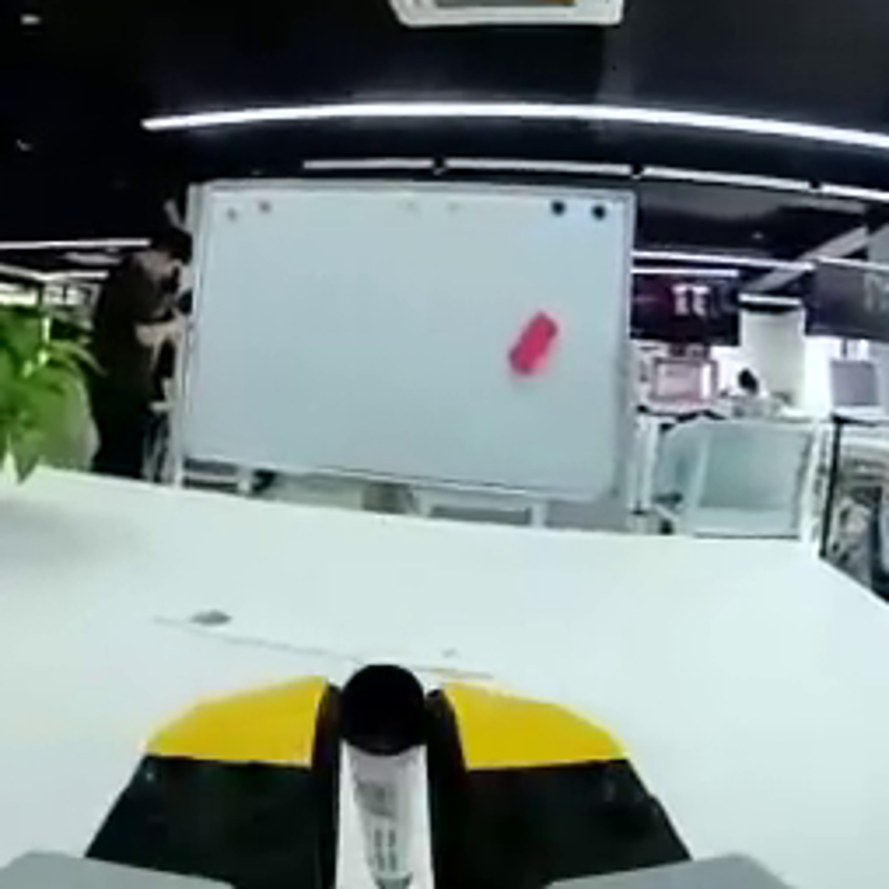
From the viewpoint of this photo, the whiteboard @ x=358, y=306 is 148.6 cm away.
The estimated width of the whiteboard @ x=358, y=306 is 59.1 cm.
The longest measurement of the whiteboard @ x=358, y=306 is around 89.6 cm.
